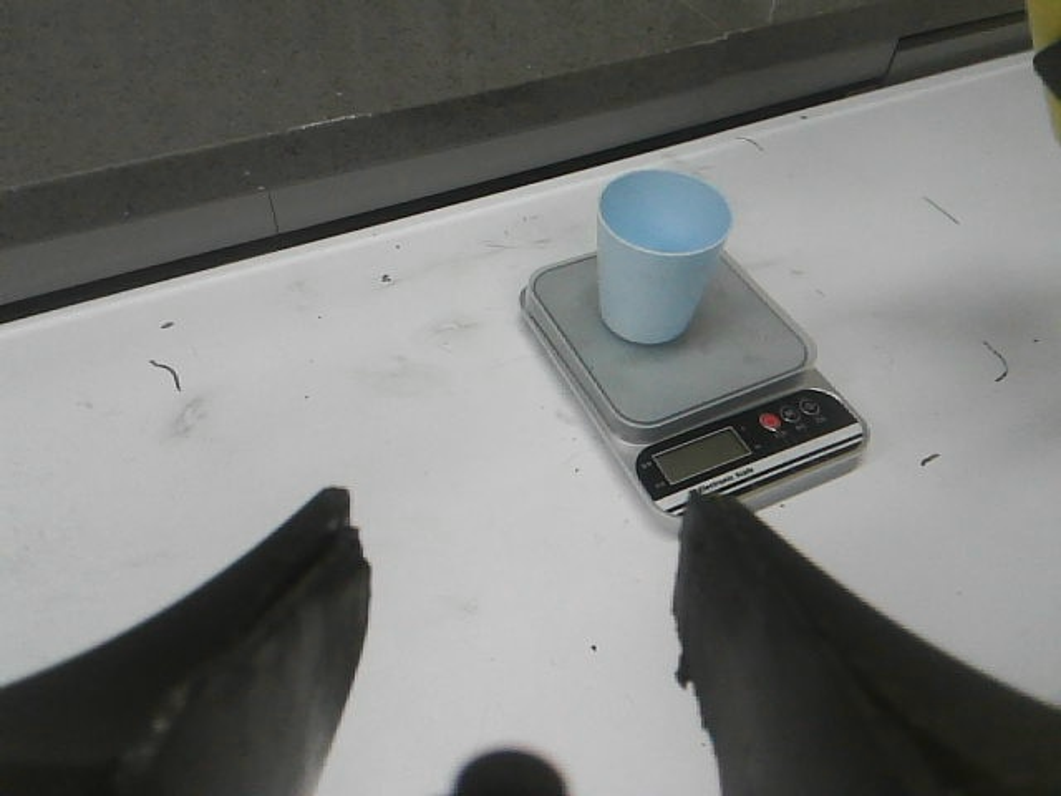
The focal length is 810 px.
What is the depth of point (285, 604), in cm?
8.7
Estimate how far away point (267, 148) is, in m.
0.54
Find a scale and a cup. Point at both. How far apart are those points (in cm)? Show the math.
Scale: at (723, 410), depth ~ 47.4 cm
Cup: at (665, 223), depth ~ 48.0 cm
Gap across the image ~ 11.5 cm
Depth gap = 48.0 - 47.4 = 0.6 cm
Total distance = sqrt(gap across the image**2 + depth gap**2) = sqrt(11.5**2 + 0.6**2) = 11.5 cm
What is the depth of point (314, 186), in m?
0.58
